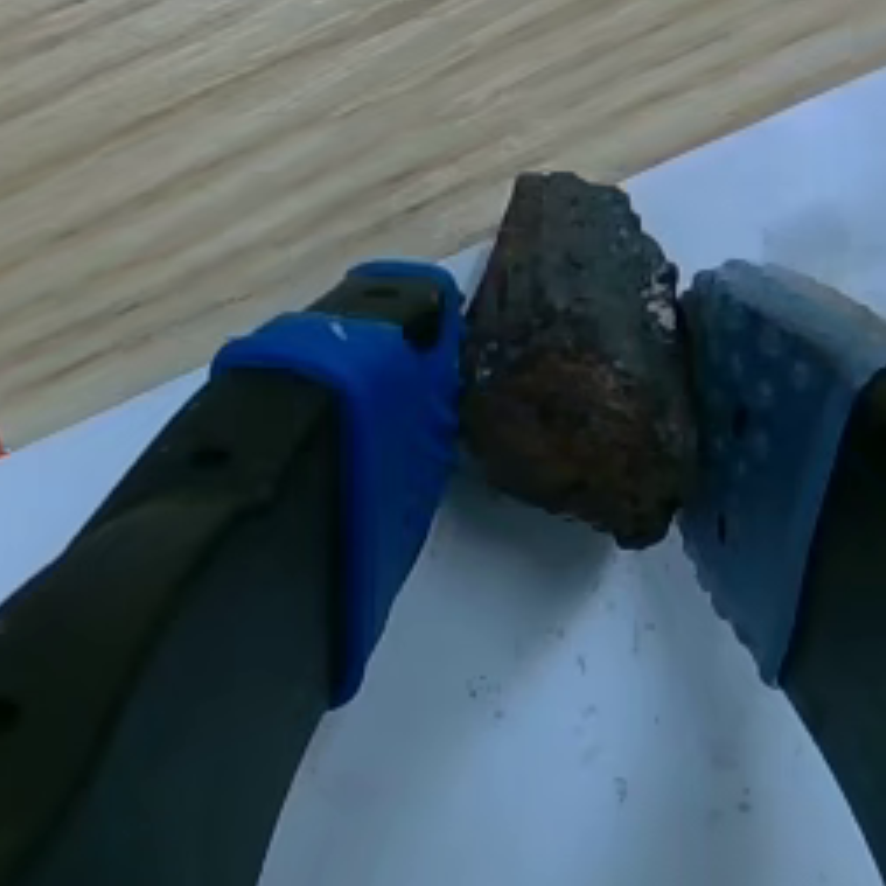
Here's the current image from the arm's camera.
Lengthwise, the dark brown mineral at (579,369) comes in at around 3.0 cm.
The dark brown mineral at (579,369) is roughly 2.0 cm across.
